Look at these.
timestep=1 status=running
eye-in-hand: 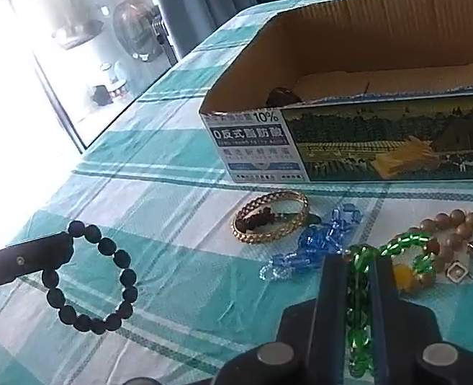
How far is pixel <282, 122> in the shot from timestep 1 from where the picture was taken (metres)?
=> 0.342 metres.
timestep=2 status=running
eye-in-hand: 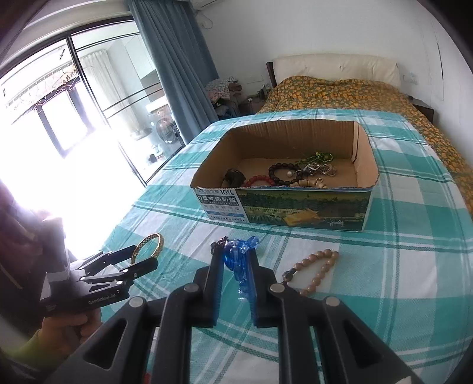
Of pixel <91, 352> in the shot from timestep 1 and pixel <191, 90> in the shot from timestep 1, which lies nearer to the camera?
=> Pixel <91, 352> in the shot from timestep 1.
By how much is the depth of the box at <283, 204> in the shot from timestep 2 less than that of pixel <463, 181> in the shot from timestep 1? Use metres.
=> 0.068 metres.
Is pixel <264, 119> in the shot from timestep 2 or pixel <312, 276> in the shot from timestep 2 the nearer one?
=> Pixel <312, 276> in the shot from timestep 2.
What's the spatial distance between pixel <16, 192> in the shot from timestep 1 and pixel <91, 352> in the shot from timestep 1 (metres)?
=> 2.490 metres.
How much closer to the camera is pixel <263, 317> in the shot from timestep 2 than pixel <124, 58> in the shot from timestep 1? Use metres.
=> 2.787 metres.
